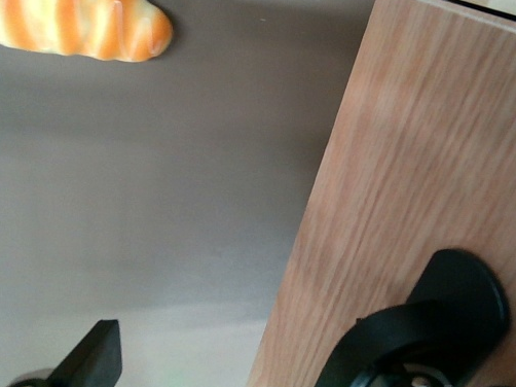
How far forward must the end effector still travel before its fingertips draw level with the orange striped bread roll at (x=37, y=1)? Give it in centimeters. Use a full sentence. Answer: Ignoring sideways offset, the orange striped bread roll at (x=37, y=1) is ahead of the fingertips along the gripper's pointing direction by 9.7 centimeters.
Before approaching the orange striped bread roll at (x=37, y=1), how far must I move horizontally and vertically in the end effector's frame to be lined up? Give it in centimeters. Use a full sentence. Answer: Aligning the claw with the orange striped bread roll at (x=37, y=1) in the gripper's frame takes 12.3 centimeters left and 14.3 centimeters up.
